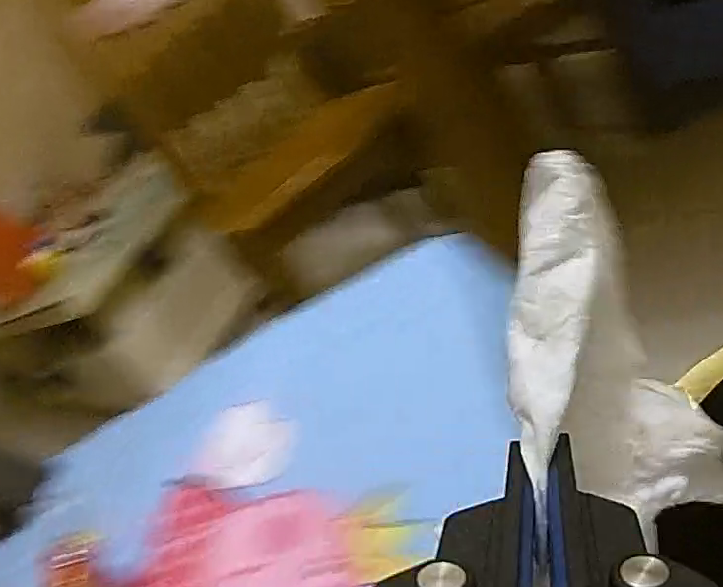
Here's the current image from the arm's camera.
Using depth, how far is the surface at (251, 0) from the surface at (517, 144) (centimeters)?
71.0 centimeters

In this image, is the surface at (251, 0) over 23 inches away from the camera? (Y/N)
Y

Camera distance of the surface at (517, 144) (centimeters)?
99.3 centimeters

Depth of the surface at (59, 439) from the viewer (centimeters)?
210.2 centimeters

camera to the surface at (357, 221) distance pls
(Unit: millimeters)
1847 millimeters

